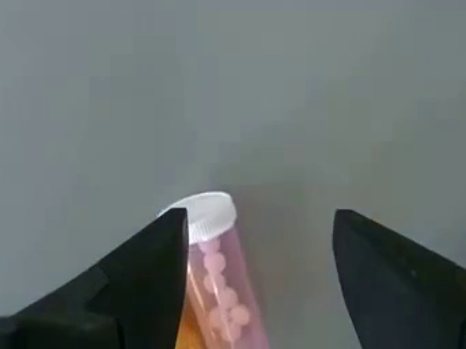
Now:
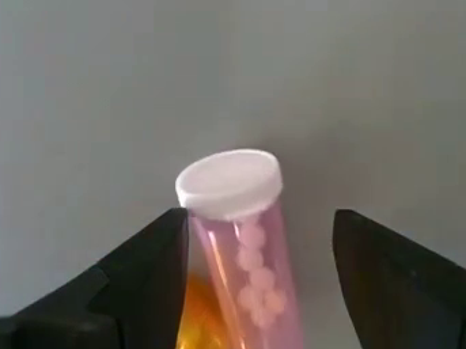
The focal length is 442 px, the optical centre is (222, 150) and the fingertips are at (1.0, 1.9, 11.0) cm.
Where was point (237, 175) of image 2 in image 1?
[200, 211]
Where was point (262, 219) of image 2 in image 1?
[222, 247]
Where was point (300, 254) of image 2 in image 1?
[258, 277]
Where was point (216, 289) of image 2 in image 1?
[193, 307]
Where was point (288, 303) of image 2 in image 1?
[253, 316]
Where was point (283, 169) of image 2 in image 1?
[236, 204]
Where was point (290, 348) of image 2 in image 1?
out of view
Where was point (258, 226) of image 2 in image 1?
[219, 252]
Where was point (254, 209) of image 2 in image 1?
[216, 235]
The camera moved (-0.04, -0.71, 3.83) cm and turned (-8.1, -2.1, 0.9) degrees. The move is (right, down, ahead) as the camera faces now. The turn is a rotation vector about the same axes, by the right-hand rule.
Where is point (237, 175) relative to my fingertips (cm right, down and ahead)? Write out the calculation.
Match in image 1: (200, 211)
Lens distortion: small
Corrected for the turn = (200, 211) rotated by (8.1, 2.1, -0.9) degrees = (217, 148)
Shift in y = 148 − 175 = -27 px
Pixels from centre = 148 − 150 = -2 px
Depth = (focal length × move down − pixels from centre × move ahead) / shift = (442 × (-0.71) − (-2) × 3.83) / (-27) = (-313.82 − (-7.66)) / (-27) = -306.16 / (-27) = 11.3 cm
Right of the camera = (x − centre x) × depth / focal length = (237 − 222) × 11.3 / 442 = 0.4 cm
Down from the camera = (y − centre y) × depth / focal length = (175 − 150) × 11.3 / 442 = 0.6 cm
Offset = (right, down, depth) − fingertips = (0.4, 0.6, 11.3) − (1.0, 1.9, 11.0) = (-0.6, -1.3, 0.3) cm
Between the fingers? maybe
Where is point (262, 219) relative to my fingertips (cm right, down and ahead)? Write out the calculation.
Match in image 1: (222, 247)
Lens distortion: small
Corrected for the turn = (222, 247) rotated by (8.1, 2.1, -0.9) degrees = (239, 183)
Shift in y = 183 − 219 = -36 px
Pixels from centre = 183 − 150 = 33 px
Depth = (focal length × move down − pixels from centre × move ahead) / shift = (442 × (-0.71) − 33 × 3.83) / (-36) = (-313.82 − 126.39) / (-36) = -440.21 / (-36) = 12.2 cm
Right of the camera = (x − centre x) × depth / focal length = (262 − 222) × 12.2 / 442 = 1.1 cm
Down from the camera = (y − centre y) × depth / focal length = (219 − 150) × 12.2 / 442 = 1.9 cm
Offset = (right, down, depth) − fingertips = (1.1, 1.9, 12.2) − (1.0, 1.9, 11.0) = (0.1, 0.0, 1.2) cm
Between the fingers? maybe
